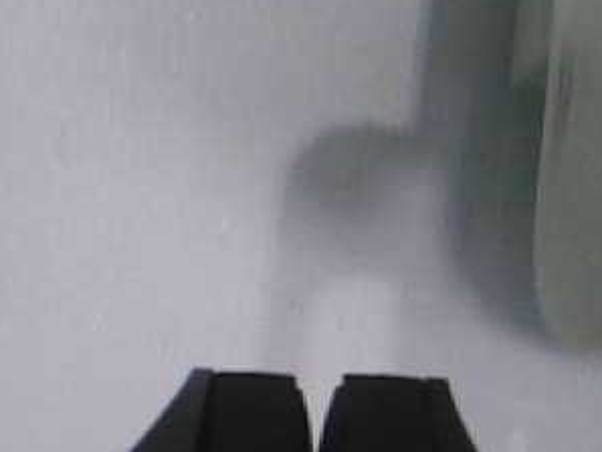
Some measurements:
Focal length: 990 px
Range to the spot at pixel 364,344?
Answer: Approximately 31 cm
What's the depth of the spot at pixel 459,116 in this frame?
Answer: Approximately 33 cm
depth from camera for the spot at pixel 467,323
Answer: Approximately 32 cm
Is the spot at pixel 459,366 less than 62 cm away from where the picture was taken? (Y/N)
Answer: Y
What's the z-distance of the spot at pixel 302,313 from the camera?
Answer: Approximately 30 cm
